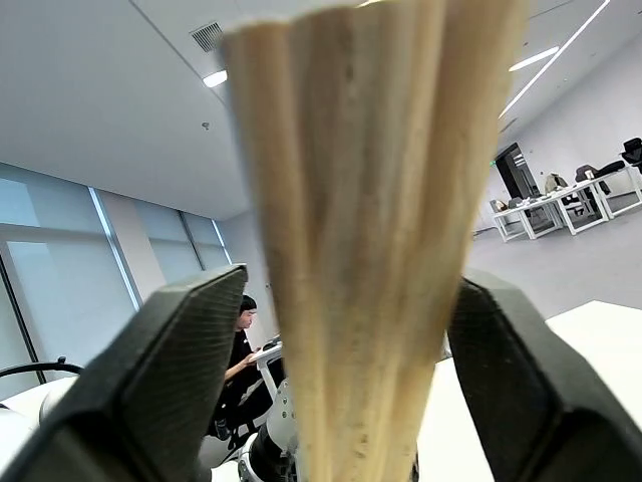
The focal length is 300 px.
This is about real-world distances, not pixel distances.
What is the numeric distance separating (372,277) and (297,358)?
0.03m

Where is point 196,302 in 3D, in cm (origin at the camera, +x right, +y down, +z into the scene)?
(-3.2, 1.1, 7.2)

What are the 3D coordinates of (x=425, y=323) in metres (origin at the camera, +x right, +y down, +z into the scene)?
(0.024, 0.017, 0.077)

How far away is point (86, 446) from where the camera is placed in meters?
0.05

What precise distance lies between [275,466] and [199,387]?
0.937 ft

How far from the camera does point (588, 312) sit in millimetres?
661

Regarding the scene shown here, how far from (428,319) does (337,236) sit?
0.103 ft

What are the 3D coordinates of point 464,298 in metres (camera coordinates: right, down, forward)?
(0.033, 0.011, 0.075)

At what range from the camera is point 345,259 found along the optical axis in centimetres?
7.2

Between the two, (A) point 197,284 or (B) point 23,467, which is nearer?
(B) point 23,467

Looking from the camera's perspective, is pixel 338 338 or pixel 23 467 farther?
pixel 338 338

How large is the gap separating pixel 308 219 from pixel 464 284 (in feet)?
0.14

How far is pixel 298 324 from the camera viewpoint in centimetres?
7.9

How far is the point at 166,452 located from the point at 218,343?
0.090ft

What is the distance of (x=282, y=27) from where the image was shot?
61mm

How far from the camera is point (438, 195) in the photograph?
6.7cm

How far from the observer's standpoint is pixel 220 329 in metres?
0.08

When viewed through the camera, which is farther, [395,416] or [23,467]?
[395,416]

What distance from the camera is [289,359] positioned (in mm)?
83

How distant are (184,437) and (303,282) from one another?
42 mm

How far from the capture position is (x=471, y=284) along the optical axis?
0.07 m
